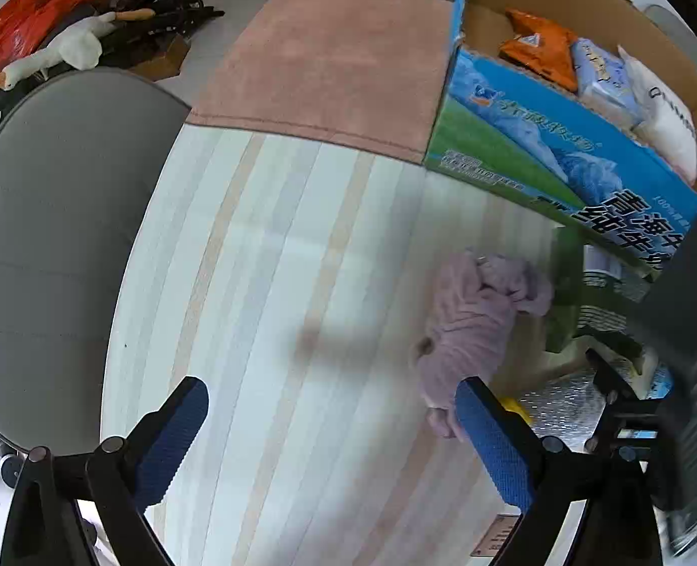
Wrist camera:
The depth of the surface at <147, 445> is 5.9 cm.
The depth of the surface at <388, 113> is 20.0 cm.
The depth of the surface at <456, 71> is 9.0 cm.
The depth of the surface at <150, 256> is 20.0 cm.
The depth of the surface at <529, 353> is 17.8 cm.
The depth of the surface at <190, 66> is 107.6 cm.
